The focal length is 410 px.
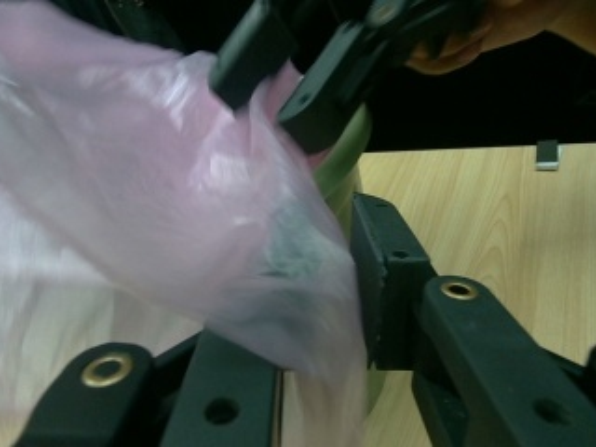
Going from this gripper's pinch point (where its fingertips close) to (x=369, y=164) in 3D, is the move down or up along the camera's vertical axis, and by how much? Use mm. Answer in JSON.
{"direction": "up", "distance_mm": 87}

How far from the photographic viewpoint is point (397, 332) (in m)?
0.080

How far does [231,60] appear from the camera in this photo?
0.487 ft

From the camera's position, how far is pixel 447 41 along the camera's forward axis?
0.605ft

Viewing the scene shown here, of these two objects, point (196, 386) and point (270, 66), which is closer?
point (196, 386)

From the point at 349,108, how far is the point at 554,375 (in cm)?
10.9

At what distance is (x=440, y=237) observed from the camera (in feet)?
1.312

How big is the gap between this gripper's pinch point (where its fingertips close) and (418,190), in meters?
0.383

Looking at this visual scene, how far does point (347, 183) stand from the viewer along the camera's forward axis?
7.15 inches

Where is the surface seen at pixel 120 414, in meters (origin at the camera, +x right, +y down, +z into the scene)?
(-0.023, 0.024, 0.051)

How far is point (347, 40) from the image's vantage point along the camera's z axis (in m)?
0.135

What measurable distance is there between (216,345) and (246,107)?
12.2 centimetres

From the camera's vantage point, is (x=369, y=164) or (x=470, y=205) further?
(x=369, y=164)

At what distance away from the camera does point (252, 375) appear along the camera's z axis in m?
0.058

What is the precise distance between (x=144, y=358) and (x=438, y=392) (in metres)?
0.050

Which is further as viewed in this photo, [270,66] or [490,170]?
[490,170]

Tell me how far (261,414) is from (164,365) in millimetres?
24

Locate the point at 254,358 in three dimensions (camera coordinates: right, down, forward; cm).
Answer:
(-0.7, 2.0, 6.1)

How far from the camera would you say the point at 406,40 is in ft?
0.447

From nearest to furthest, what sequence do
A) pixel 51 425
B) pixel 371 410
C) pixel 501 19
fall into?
pixel 51 425, pixel 501 19, pixel 371 410

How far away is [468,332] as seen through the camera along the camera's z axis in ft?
0.200

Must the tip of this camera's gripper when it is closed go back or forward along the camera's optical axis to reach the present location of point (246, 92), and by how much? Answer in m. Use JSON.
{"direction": "forward", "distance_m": 0.049}

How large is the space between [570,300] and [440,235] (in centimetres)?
12.7

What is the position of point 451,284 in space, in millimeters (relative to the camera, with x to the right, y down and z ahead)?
(28, 11, 73)

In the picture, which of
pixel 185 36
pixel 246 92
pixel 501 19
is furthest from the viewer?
pixel 185 36

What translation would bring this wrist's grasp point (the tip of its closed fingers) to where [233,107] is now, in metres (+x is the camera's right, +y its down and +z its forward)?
(-0.035, -0.054, 0.049)

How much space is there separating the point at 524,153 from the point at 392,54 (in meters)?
0.391
